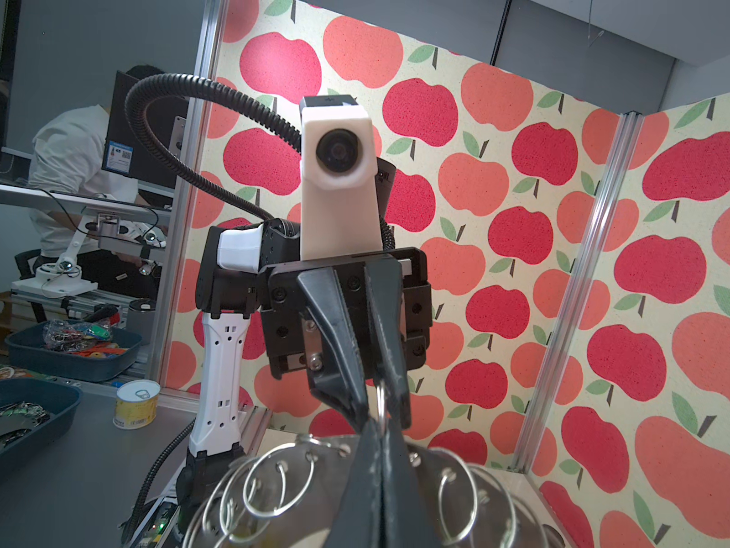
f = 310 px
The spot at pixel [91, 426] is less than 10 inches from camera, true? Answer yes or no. No
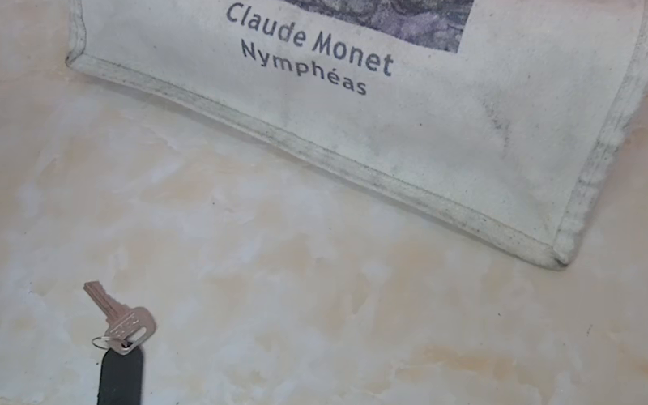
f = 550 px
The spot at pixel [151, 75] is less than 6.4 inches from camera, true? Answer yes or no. No
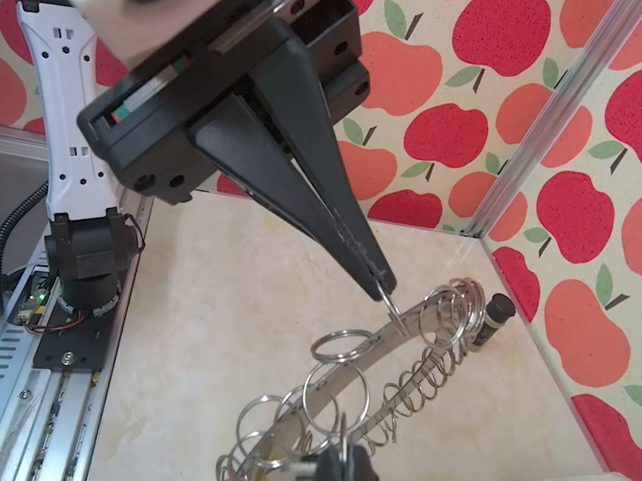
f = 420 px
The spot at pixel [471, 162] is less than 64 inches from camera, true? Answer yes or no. Yes
